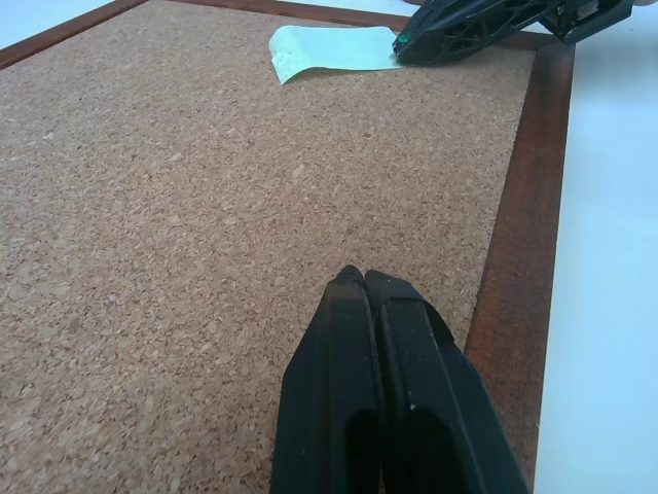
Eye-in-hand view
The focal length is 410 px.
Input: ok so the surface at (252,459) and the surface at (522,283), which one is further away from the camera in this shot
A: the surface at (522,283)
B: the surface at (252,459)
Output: A: the surface at (522,283)
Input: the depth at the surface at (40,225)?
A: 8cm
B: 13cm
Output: B: 13cm
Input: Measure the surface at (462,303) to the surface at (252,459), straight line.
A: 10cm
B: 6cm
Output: B: 6cm
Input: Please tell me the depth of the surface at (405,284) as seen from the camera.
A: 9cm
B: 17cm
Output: A: 9cm
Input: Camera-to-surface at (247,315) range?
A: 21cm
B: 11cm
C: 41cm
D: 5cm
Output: B: 11cm
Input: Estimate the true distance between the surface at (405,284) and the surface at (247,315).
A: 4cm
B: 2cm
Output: A: 4cm
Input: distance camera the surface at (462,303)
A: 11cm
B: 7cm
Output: A: 11cm
